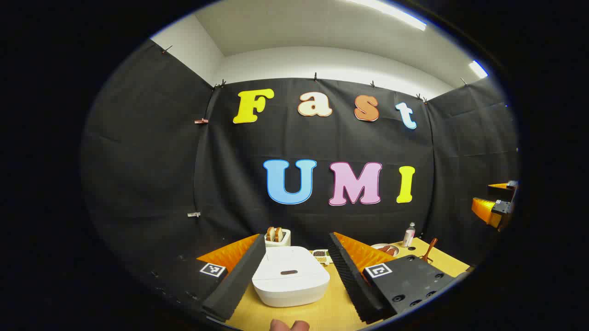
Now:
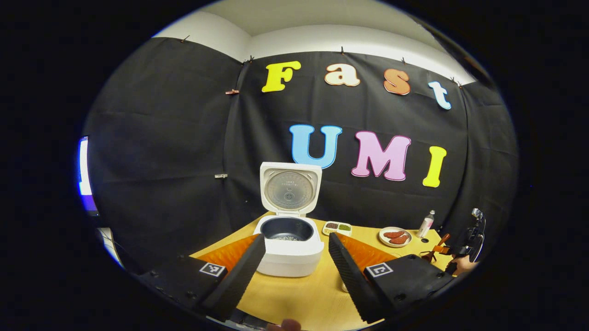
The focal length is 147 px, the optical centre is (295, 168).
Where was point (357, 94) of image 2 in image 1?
[329, 125]
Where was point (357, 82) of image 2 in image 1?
[329, 111]
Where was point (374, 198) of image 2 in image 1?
[354, 223]
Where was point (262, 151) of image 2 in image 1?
[235, 187]
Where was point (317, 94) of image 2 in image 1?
[290, 126]
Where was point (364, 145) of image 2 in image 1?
[338, 176]
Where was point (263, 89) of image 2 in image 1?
[234, 120]
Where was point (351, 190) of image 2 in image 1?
[330, 218]
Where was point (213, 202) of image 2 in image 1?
[189, 241]
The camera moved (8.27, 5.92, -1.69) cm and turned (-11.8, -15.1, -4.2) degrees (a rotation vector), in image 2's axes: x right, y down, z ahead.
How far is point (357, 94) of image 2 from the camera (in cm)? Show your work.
Match in image 1: (329, 125)
Lens distortion: too large to triangulate
Depth ~ 74.2 cm
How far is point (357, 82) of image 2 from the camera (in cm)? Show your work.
Match in image 1: (329, 111)
Lens distortion: too large to triangulate
Depth ~ 72.4 cm
